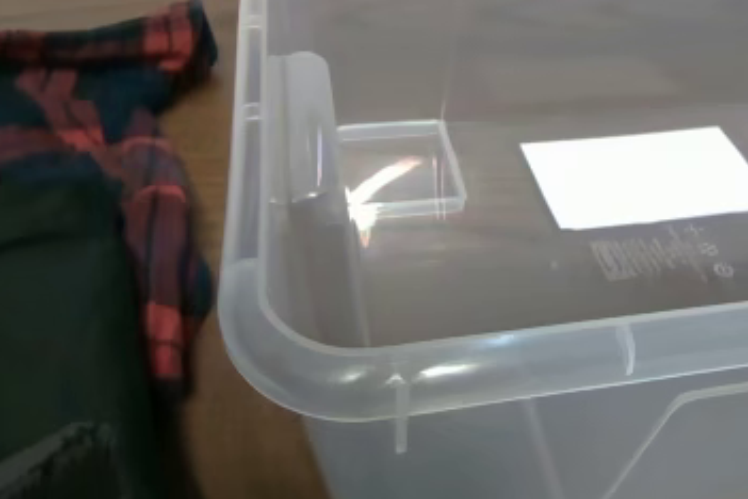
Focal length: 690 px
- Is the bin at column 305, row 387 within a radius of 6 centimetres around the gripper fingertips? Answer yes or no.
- yes
